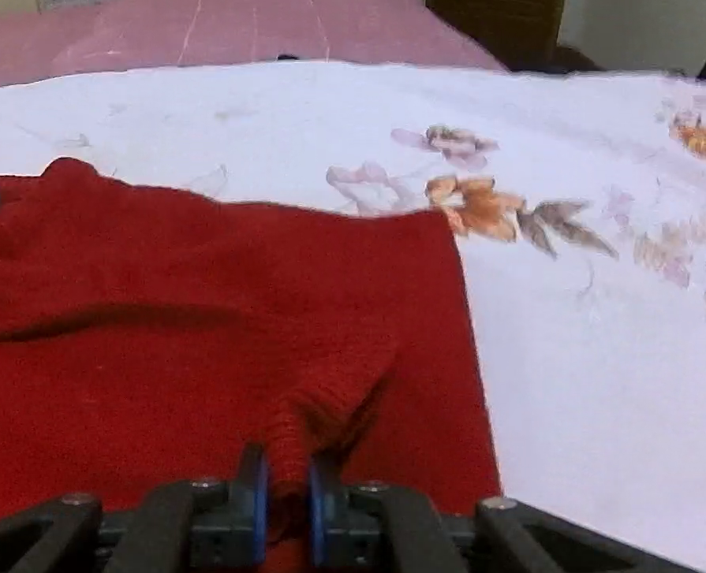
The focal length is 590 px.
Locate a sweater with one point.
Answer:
(304, 417)

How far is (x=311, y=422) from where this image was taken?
140mm

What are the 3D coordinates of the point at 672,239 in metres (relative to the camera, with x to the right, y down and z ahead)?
(0.173, -0.027, 0.282)

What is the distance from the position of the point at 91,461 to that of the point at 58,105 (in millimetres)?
316

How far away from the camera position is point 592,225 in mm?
284

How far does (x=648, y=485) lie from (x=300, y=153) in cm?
23.8

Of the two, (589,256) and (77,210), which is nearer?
(77,210)

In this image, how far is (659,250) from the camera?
27.3 centimetres

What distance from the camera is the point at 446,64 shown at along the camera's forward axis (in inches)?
44.54

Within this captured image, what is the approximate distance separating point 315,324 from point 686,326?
0.562 ft

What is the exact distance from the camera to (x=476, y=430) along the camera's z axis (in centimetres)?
15.1

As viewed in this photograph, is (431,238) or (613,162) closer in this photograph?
(431,238)

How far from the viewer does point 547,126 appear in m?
0.368

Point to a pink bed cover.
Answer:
[225,20]

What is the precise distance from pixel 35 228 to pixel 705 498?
27.9 centimetres

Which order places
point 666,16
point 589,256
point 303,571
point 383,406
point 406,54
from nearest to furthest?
point 303,571, point 383,406, point 589,256, point 406,54, point 666,16

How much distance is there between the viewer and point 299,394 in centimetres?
14.4

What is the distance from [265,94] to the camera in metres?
0.374

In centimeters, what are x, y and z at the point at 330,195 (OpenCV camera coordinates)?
(-1.1, -4.5, 28.6)
